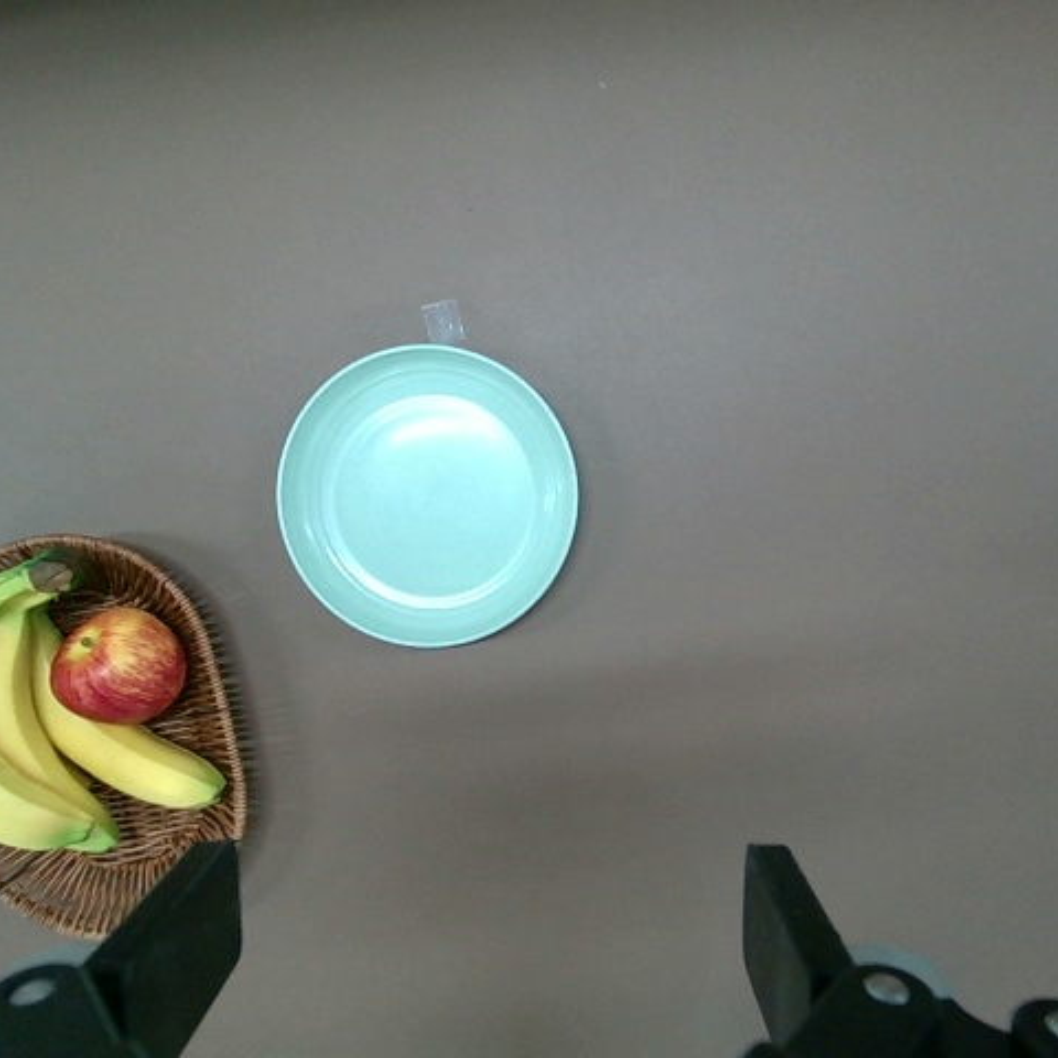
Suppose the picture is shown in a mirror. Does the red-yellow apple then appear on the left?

no

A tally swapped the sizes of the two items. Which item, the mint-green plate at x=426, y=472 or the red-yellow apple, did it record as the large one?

the red-yellow apple

